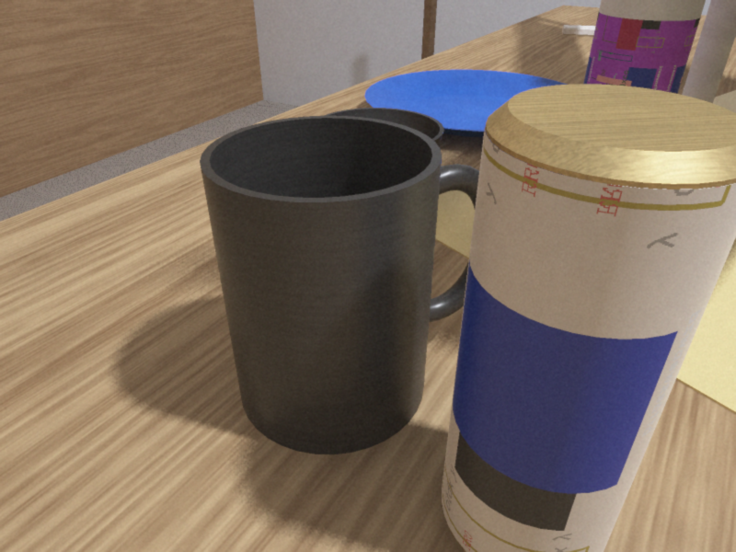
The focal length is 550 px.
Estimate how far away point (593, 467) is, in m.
0.129
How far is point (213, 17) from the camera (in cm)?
318.8
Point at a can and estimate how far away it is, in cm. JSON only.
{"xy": [580, 304], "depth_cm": 10.5}
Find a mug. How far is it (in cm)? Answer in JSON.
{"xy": [329, 272], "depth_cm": 15.9}
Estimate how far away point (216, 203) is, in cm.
16.2
